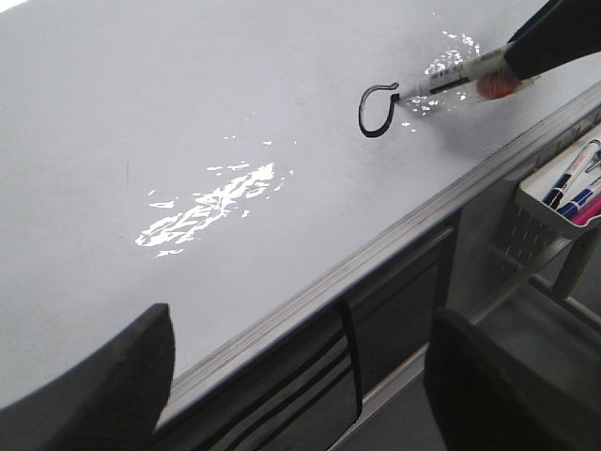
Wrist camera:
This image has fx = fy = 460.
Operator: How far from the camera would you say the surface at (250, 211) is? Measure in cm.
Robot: About 31 centimetres.
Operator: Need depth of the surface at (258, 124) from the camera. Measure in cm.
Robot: About 31 centimetres.
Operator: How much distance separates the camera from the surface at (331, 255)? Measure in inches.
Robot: About 13 inches.
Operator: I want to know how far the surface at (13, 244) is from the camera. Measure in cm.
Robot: About 26 centimetres.
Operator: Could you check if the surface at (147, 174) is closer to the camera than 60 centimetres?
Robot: Yes.
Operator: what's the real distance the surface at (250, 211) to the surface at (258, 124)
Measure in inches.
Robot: About 2 inches.
